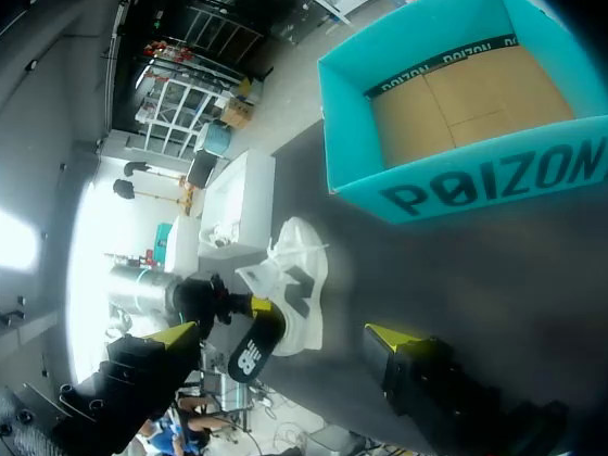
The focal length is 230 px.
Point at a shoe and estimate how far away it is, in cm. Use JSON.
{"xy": [289, 279], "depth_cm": 42.6}
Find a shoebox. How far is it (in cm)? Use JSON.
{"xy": [237, 114], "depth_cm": 286.7}
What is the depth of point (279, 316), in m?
0.403
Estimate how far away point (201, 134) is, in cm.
347.7
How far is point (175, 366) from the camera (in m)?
0.093
